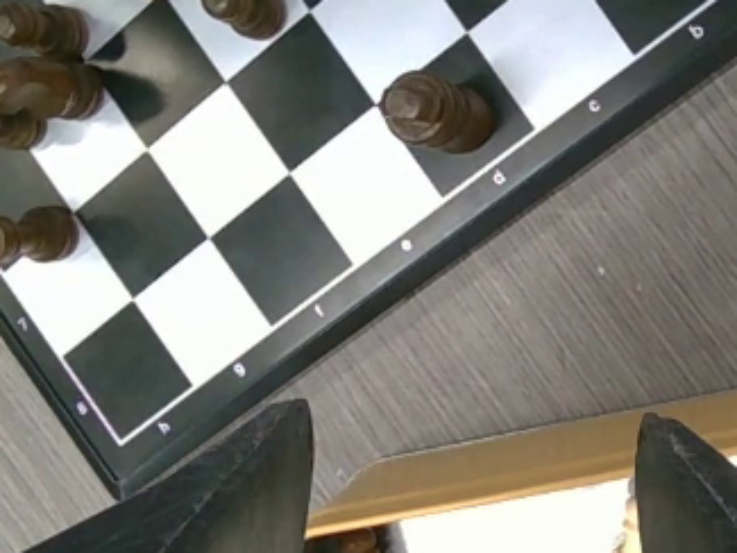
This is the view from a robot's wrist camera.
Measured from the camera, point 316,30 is 0.277 m away.
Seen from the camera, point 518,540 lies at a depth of 0.287 m.
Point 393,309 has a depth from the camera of 0.293 m.
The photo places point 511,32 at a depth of 0.260 m.
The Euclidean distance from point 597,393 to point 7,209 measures 0.187 m.
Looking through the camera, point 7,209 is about 0.314 m away.
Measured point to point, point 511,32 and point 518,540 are 0.146 m apart.
